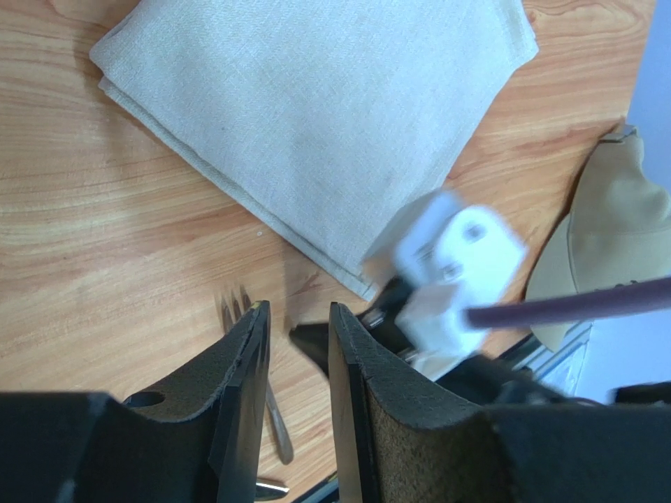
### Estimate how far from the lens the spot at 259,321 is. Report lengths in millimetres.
approx. 123 mm

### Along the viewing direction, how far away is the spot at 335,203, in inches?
approx. 12.1 in

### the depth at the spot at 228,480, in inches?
approx. 2.5 in

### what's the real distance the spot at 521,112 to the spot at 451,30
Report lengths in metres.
approx. 0.134 m

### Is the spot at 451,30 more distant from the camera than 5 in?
yes

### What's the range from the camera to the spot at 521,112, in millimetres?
approx. 429 mm

